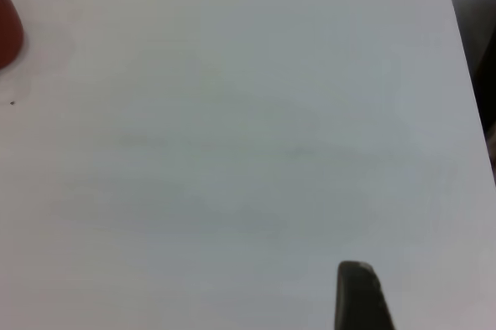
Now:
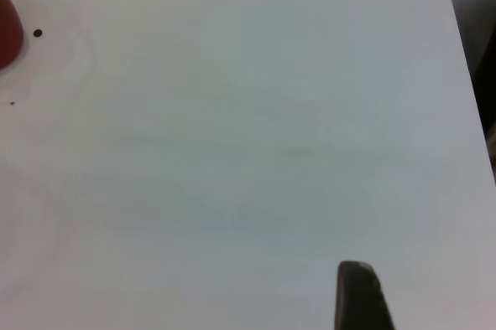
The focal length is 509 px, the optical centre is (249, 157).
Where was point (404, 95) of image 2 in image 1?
[404, 95]
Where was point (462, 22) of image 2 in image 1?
[462, 22]
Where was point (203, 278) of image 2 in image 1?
[202, 278]
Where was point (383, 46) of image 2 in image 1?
[382, 46]
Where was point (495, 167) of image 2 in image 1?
[495, 167]
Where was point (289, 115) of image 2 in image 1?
[288, 114]
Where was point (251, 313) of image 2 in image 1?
[250, 313]
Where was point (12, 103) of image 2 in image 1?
[12, 103]
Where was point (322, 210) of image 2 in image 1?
[322, 210]
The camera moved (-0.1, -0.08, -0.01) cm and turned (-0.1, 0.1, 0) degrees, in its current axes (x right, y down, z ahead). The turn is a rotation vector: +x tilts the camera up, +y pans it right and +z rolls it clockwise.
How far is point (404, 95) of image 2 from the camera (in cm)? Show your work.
In image 1: (404, 95)
Lens distortion: small
Corrected for the turn = (404, 95) rotated by (0.1, -0.1, 0) degrees = (403, 94)
Disparity in x = 403 - 404 = -1 px, too small to triangulate
Estimated depth ≈ 58.4 cm
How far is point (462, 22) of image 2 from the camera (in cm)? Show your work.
In image 1: (462, 22)
Lens distortion: small
Corrected for the turn = (462, 22) rotated by (0.1, -0.1, 0) degrees = (461, 21)
Disparity in x = 461 - 462 = -1 px, too small to triangulate
Estimated depth ≈ 89.2 cm
